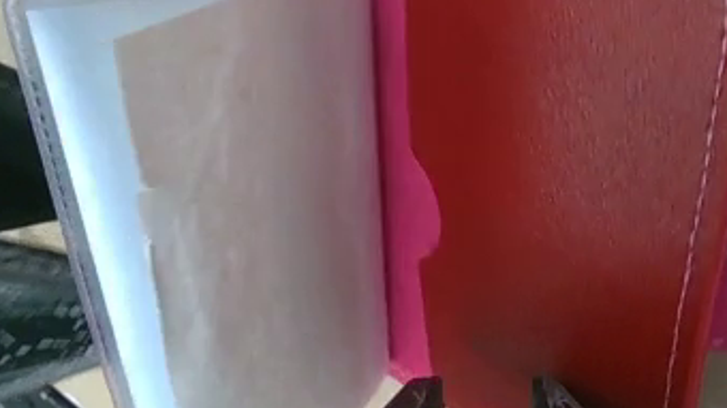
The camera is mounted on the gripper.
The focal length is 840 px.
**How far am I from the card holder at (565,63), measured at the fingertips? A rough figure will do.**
0.06 m

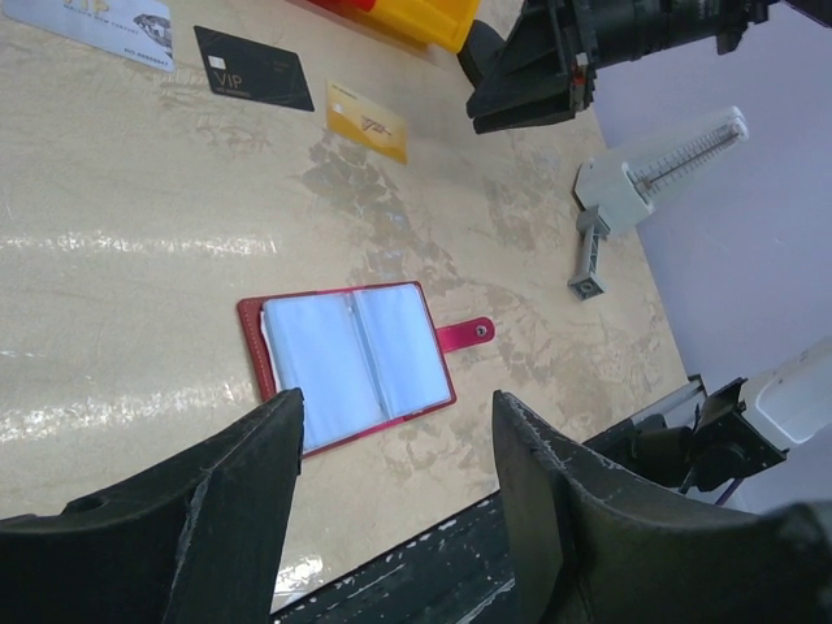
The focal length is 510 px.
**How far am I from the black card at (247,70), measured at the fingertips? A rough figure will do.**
0.32 m

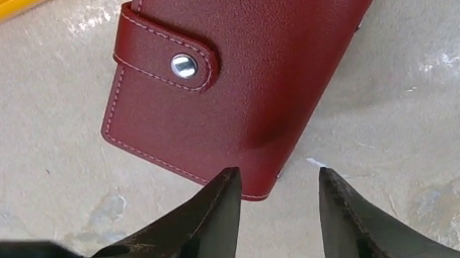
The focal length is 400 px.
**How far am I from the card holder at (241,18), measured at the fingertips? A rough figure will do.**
0.06 m

